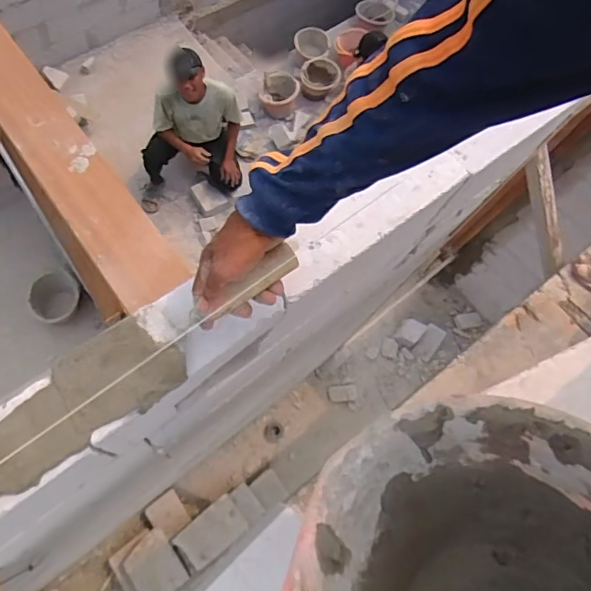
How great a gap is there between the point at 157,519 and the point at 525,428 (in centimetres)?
260.9

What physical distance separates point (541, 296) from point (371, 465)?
0.754 m

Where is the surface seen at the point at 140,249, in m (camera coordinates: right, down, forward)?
(-0.236, -0.073, 0.742)

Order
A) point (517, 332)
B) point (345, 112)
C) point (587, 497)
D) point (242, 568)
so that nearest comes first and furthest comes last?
point (345, 112) < point (587, 497) < point (242, 568) < point (517, 332)

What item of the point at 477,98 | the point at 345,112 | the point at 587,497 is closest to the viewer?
the point at 477,98

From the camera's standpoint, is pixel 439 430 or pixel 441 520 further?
pixel 441 520

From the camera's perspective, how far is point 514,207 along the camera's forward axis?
2668mm

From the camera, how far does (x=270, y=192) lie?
0.465 metres

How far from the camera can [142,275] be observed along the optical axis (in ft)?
2.421

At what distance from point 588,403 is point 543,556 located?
41.2 cm

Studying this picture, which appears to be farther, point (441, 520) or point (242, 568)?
point (242, 568)

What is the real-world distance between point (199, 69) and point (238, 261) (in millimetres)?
2492

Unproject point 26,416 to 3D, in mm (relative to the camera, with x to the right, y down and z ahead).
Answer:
(-296, 130, 549)

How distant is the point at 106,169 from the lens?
0.783 m

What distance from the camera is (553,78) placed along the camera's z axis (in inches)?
12.99

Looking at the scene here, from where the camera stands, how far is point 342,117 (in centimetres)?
40.5

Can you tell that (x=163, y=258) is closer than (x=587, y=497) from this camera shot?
No

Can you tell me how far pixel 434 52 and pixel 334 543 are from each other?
39.1 centimetres

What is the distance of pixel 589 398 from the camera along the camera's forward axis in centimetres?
89.7

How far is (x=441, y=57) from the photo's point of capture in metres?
0.345

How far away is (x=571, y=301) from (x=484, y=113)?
2.803 ft

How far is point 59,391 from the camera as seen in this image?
561 mm

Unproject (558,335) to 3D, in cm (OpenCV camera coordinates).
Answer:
(48.6, 6.1, 106.9)
